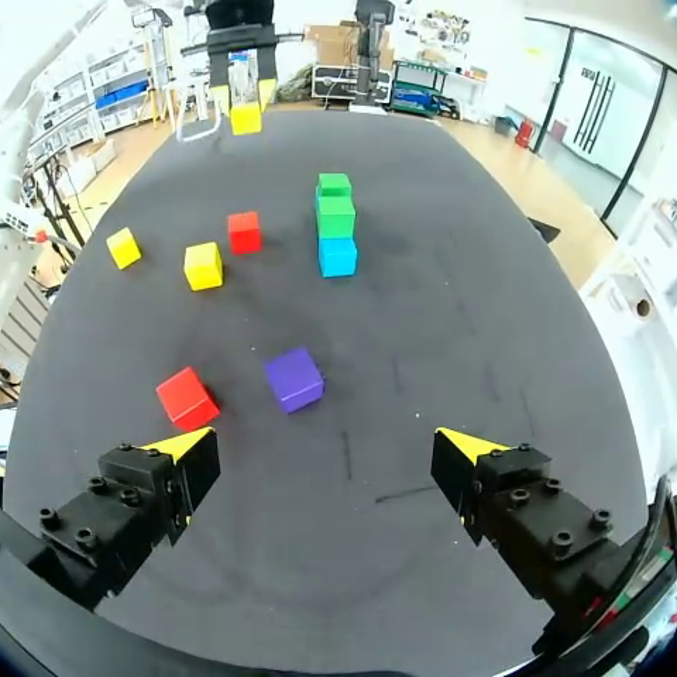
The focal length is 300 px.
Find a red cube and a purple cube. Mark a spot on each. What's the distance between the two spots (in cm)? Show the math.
Red cube: pixel (188, 402), depth ~ 17.1 cm
Purple cube: pixel (294, 377), depth ~ 18.8 cm
Offset across the image ~ 7.0 cm
Depth offset = 18.8 - 17.1 = 1.7 cm
Straight-line distance = sqrt(offset across the image**2 + depth offset**2) = sqrt(7.0**2 + 1.7**2) = 7.2 cm
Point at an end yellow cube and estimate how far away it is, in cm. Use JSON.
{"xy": [247, 113], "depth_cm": 23.8}
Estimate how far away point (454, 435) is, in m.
0.089
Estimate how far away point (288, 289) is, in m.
0.267
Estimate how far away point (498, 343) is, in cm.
24.8
